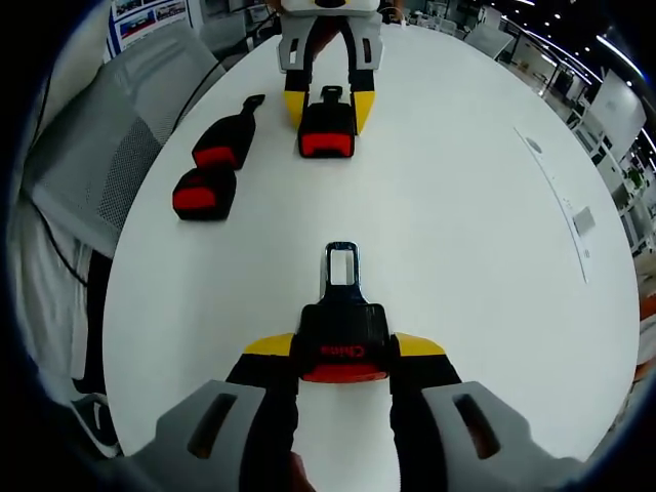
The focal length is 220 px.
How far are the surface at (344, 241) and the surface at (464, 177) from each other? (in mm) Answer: 158
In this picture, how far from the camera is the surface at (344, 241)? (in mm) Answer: 161
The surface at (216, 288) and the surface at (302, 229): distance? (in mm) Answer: 80
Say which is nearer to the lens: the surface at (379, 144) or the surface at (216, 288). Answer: surface at (216, 288)
